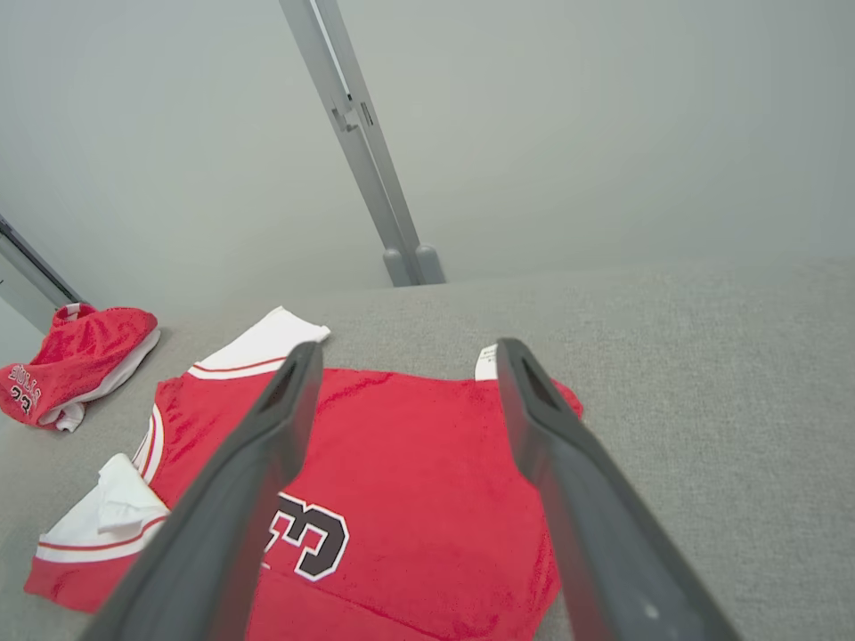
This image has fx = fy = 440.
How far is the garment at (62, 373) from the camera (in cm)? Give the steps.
True size ≈ 19.6 cm
Edges: (16, 419), (129, 308)
Size in pixels = sqrt((129 - 16)^2 + (419 - 308)^2) = 158 px
Distance = focal length * true size / size in pixels = 440 * 19.6 / 158 = 54.6 cm
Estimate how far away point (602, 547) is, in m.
0.062
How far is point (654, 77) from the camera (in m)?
0.542
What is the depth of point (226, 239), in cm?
95.5
